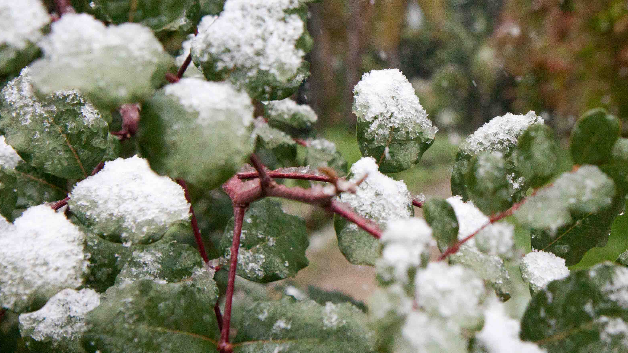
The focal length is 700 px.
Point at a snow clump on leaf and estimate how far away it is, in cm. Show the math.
Pixel: (129, 201)
Edges: (69, 197), (189, 206)
Size in pixels = √((189 - 69)² + (206 - 197)²) = 120 px
Real size ≈ 4.8 cm
Depth = focal length · real size / size in pixels = 700 · 4.8 / 120 = 28.0 cm
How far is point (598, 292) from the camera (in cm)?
23.4
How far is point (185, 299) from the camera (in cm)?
26.0
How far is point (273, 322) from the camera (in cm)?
26.8
